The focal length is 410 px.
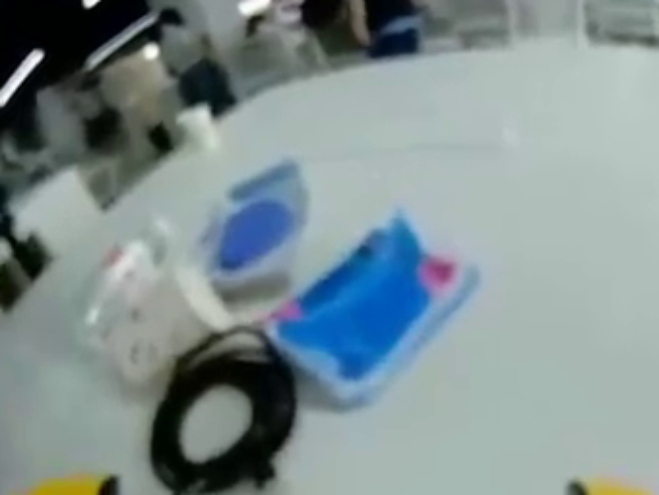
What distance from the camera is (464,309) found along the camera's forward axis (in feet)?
0.84

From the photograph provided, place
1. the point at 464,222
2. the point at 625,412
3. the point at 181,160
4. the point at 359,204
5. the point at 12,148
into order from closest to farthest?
the point at 625,412
the point at 464,222
the point at 359,204
the point at 181,160
the point at 12,148

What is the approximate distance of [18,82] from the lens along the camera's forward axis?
3.65m

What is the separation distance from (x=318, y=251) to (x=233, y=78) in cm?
295.3

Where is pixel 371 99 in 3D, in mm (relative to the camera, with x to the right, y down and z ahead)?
(75, -275, 728)

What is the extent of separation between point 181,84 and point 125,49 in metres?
1.82

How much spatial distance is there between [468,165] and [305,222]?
0.590ft

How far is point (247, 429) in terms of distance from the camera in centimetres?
21.5

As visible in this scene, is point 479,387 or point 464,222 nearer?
point 479,387

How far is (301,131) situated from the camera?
69.0 cm

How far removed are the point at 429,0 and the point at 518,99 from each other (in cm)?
272.2

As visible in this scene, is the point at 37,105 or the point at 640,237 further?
the point at 37,105

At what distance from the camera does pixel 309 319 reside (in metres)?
0.24

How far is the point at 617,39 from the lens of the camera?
212.3 centimetres

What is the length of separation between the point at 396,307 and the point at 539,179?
208mm

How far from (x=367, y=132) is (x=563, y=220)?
1.130 feet

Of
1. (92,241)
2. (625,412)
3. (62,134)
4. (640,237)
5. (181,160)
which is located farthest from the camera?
(62,134)

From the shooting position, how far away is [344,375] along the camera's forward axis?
23.1cm

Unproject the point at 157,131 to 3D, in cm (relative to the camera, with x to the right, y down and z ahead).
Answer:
(-204.9, -145.3, 454.6)

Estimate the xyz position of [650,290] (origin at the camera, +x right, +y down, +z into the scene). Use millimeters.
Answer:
(212, 20, 212)

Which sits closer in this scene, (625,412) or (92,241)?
(625,412)

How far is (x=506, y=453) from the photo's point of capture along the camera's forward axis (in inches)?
6.68

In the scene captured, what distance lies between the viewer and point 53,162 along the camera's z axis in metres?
4.14
